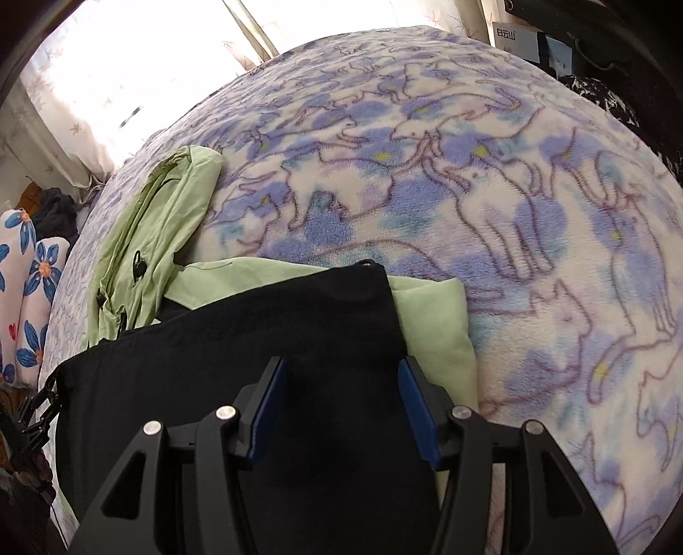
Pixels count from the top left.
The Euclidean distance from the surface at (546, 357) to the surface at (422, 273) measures 8.4 cm.
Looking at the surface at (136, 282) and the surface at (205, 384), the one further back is the surface at (136, 282).
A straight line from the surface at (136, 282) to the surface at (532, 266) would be 33.9 cm long.
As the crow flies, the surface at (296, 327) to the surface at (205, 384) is 7.0 cm.
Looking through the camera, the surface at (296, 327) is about 13.8 cm away.
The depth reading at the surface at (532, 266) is 11.9 cm.
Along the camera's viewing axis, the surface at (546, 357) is 9.9 cm out.
